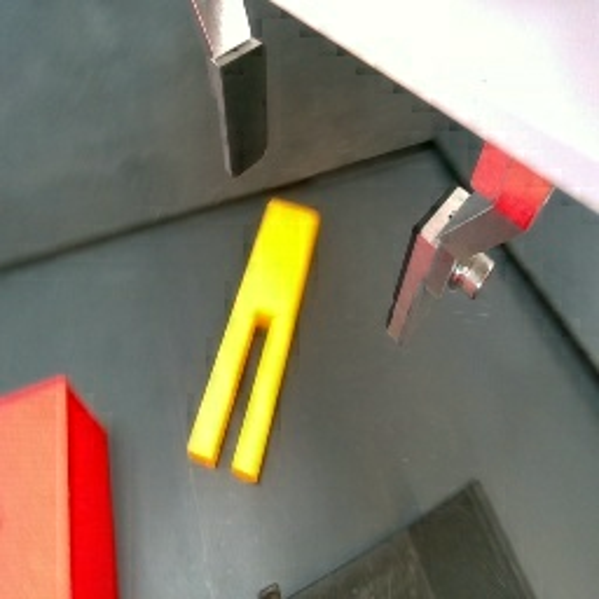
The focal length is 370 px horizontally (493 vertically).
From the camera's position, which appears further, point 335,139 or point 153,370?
point 335,139

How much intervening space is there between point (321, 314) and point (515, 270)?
15.1 cm

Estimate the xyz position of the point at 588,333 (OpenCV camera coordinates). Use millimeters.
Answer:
(190, 15, 233)

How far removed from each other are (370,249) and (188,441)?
16.4 cm

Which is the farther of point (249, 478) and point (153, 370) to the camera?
point (153, 370)

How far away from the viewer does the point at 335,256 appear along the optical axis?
0.903 feet

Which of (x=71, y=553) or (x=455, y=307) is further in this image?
(x=455, y=307)

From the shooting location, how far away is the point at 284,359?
224 millimetres

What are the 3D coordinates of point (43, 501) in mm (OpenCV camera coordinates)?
(-101, 61, 147)

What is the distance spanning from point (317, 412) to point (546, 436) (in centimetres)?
13.8

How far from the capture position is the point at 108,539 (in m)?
0.179

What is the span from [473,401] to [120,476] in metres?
0.210

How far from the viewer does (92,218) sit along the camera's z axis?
0.264m

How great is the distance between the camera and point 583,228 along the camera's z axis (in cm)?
24.4

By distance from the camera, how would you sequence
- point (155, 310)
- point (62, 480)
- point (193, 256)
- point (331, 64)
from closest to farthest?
point (62, 480) → point (155, 310) → point (193, 256) → point (331, 64)

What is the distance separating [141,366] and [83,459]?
0.066m

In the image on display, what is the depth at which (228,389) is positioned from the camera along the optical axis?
0.692 ft

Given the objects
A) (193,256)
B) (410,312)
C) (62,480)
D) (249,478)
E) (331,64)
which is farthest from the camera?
(331,64)

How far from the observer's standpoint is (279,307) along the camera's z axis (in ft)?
0.773

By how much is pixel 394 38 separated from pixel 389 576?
177 mm

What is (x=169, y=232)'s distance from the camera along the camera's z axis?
28.1 cm

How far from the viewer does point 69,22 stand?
0.242 metres

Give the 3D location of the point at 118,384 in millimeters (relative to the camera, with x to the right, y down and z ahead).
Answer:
(-107, 38, 225)
